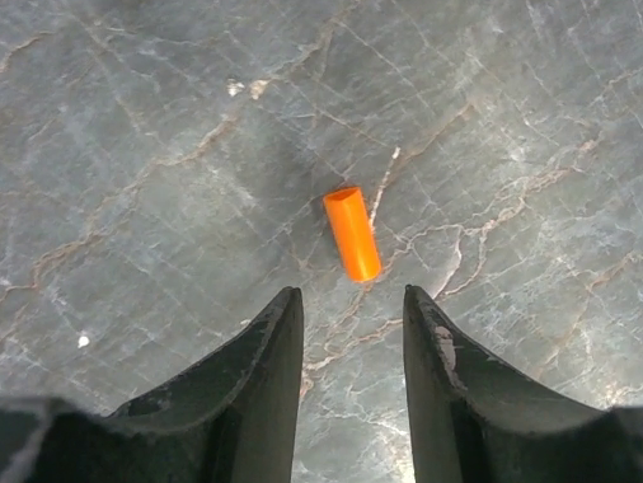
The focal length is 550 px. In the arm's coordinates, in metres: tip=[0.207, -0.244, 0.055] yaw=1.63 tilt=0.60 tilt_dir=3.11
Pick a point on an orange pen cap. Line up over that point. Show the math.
Orange pen cap: at (345, 205)
Going straight down, the gripper lands at: (346, 254)
Error right in the picture ≈ 0.000 m
Error up in the picture ≈ 0.017 m
Picture right, in the arm's axes = (cos(yaw), sin(yaw)) = (cos(1.63), sin(1.63)) = (-0.059, 0.998)
Picture up, in the arm's axes = (-sin(yaw), cos(yaw)) = (-0.998, -0.059)
Move = error right * picture right + error up * picture up = 0.000 * (-0.059, 0.998) + 0.017 * (-0.998, -0.059) = (-0.017, -0.001) m
Goal = tip + move = (0.207, -0.244) + (-0.017, -0.001) = (0.190, -0.245) m
Length of the move = sqrt((-0.017)^2 + (-0.001)^2) = 0.017 m
Lined up before the move (within 0.02 m)? 0.017 < 0.02, so yes
